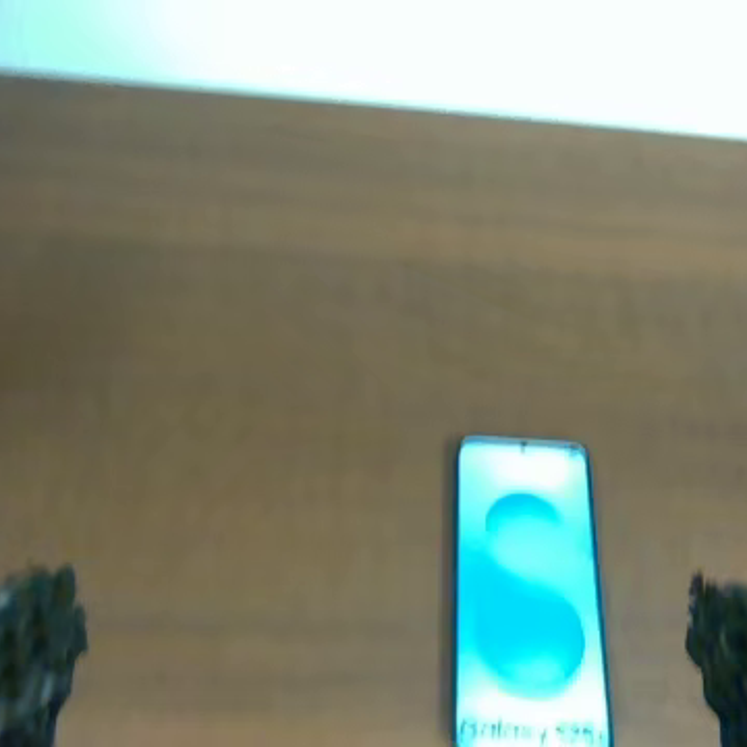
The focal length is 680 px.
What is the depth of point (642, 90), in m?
0.50
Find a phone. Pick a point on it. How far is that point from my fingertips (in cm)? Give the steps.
Where the fingertips would meet: at (392, 613), depth ≈ 9.5 cm
Phone: at (530, 631), depth ≈ 32.9 cm
Ahead = object depth - fingertip depth = 32.9 - 9.5 = 23.4 cm
Right of the fingertips ≈ 6.5 cm
Down from the fingertips ≈ 9.2 cm
Straight-line distance = √(ahead² + right² + down²) = √(23.4² + 6.5² + 9.2²) = 26.0 cm
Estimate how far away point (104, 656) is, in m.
0.32
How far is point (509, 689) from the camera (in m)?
0.32
